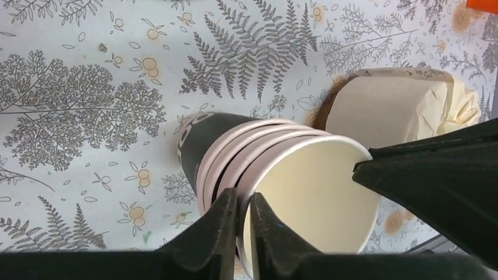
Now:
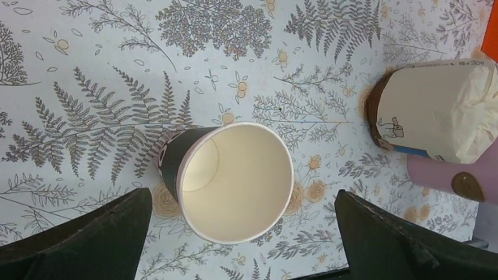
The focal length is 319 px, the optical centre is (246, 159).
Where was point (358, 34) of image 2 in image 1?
[285, 56]
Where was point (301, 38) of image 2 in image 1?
[206, 92]
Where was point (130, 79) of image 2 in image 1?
[1, 220]
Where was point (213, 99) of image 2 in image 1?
[111, 201]
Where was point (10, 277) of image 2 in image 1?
on the gripper
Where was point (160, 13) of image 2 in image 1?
[8, 138]
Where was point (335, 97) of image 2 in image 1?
hidden
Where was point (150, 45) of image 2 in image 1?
[10, 177]
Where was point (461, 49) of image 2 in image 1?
[438, 16]
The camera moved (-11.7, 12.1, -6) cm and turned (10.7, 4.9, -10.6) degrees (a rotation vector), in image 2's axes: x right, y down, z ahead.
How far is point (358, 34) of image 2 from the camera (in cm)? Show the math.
Match in image 1: (285, 56)
Lens distortion: small
Corrected for the turn = (285, 56) rotated by (-10.7, -4.9, 10.6) degrees = (269, 125)
Disparity in y = 125 − 34 = 91 px
Pixels from centre = 125 − 159 = -34 px
Depth = (focal length × move down − pixels from centre × move ahead) / disparity = (319 × 12.1 − (-34) × (-6)) / 91 = (3859.9 − 204) / 91 = 3655.9 / 91 = 40.2 cm
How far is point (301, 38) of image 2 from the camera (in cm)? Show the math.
Match in image 1: (206, 92)
Lens distortion: small
Corrected for the turn = (206, 92) rotated by (-10.7, -4.9, 10.6) degrees = (187, 143)
Disparity in x = 187 − 301 = -114 px
Pixels from centre = 187 − 246 = -59 px
Depth = (focal length × move right − pixels from centre × move ahead) / disparity = (319 × (-11.7) − (-59) × (-6)) / (-114) = (-3732.3 − 354) / (-114) = -4086.3 / (-114) = 35.8 cm
